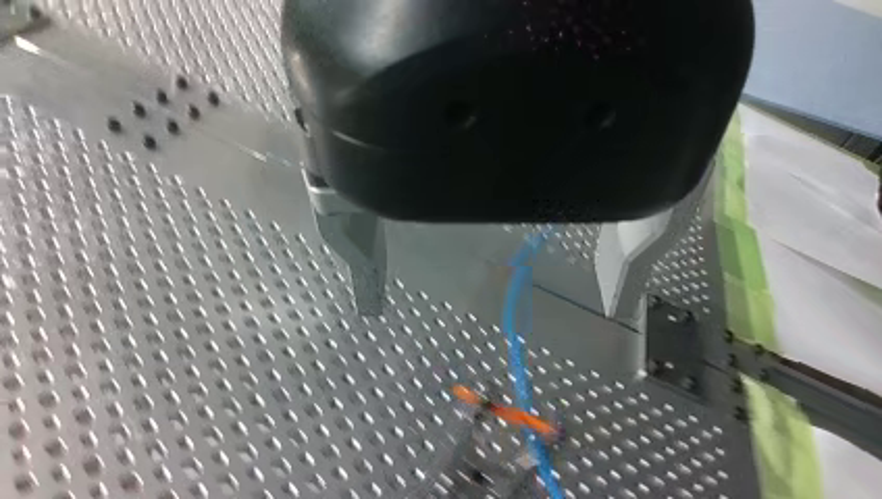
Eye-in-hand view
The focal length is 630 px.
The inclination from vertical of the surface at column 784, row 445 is 84 degrees.
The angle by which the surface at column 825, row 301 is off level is 1 degree.
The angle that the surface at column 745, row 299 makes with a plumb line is 89 degrees.
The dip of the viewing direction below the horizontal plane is 39 degrees.
